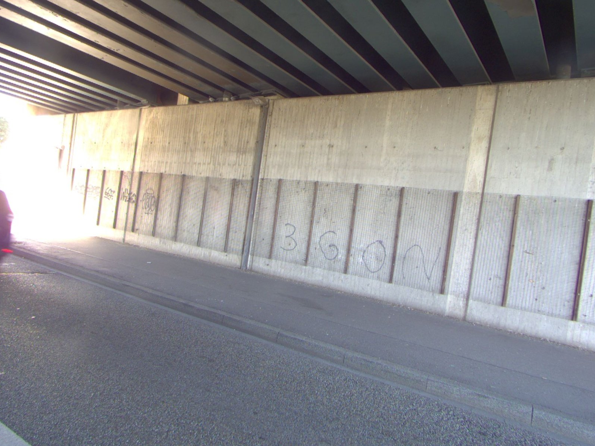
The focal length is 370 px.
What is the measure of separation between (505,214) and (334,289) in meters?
3.82

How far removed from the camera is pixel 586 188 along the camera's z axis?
634 centimetres

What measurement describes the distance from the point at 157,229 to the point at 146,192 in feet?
4.49

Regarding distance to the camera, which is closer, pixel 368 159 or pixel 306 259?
pixel 368 159

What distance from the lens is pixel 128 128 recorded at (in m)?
13.1

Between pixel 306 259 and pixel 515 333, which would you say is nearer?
pixel 515 333

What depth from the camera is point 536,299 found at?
6.56 metres

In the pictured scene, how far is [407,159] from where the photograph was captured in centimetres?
795

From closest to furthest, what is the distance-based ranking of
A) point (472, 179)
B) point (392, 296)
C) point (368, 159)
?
point (472, 179)
point (392, 296)
point (368, 159)

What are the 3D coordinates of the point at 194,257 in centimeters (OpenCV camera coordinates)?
(-307, 99, 1091)

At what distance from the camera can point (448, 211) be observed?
7.43 m

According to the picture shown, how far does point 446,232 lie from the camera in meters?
7.44

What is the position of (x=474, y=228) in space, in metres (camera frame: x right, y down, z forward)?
(3.46, 0.10, 7.20)

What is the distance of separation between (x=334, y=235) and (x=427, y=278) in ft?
7.50

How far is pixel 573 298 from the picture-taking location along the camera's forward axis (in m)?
6.31

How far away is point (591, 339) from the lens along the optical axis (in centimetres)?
613

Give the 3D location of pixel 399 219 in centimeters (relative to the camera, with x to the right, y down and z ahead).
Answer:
(218, -6, 788)

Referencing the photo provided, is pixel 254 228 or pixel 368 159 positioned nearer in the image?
pixel 368 159

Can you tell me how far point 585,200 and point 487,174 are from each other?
1.59m

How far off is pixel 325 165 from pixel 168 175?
5590mm

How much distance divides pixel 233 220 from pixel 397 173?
4.67 m

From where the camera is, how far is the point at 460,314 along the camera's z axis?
7194 mm

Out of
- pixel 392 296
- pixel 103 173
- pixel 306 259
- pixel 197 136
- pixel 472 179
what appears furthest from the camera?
pixel 103 173
